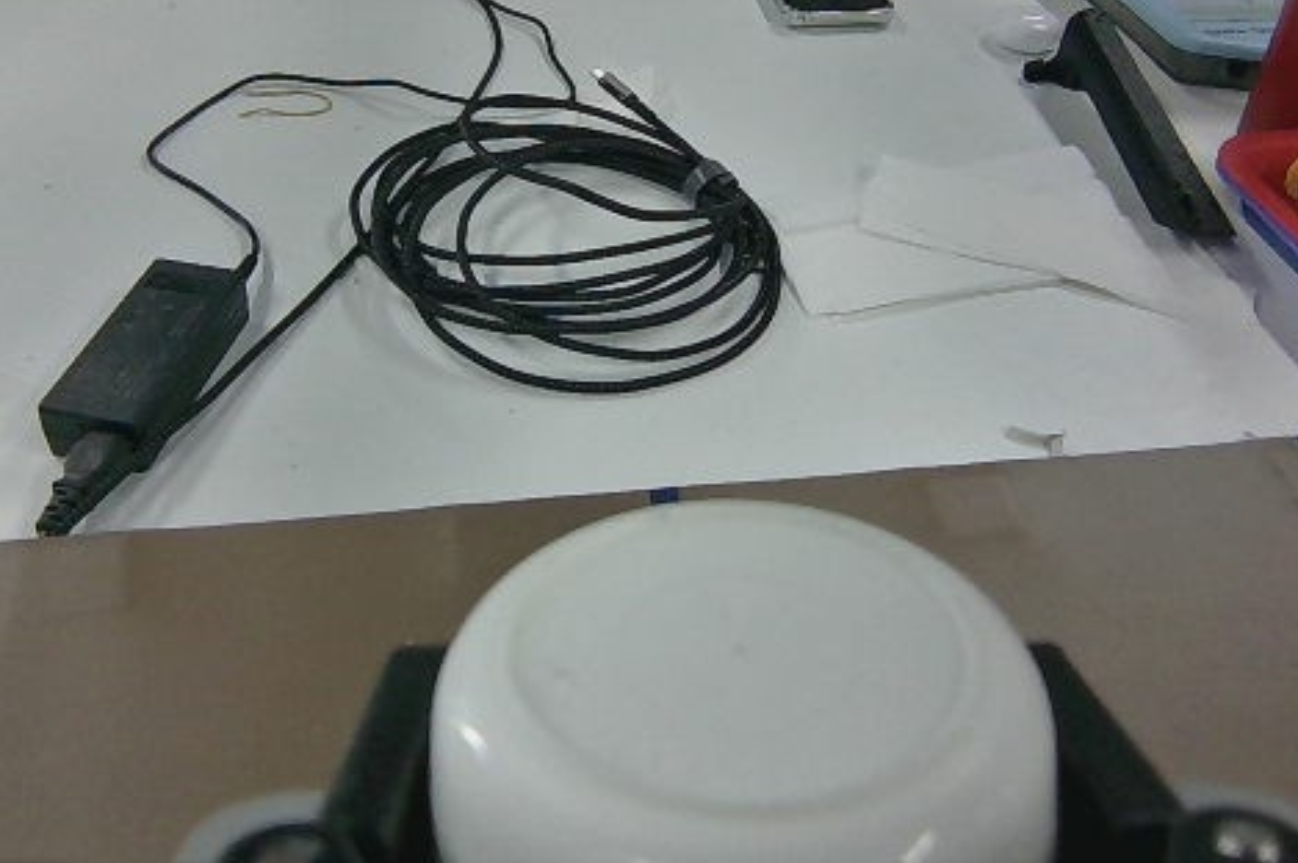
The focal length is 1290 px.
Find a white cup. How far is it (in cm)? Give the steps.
Pixel: (709, 701)
Endpoints: (435, 703), (1047, 703)
Size in pixels = 1047 - 435 = 612 px
True size: about 5.9 cm
Distance = focal length * true size / size in pixels = 1290 * 5.9 / 612 = 12.4 cm
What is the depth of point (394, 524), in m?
0.43
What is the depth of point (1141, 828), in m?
0.11
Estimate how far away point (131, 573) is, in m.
0.41
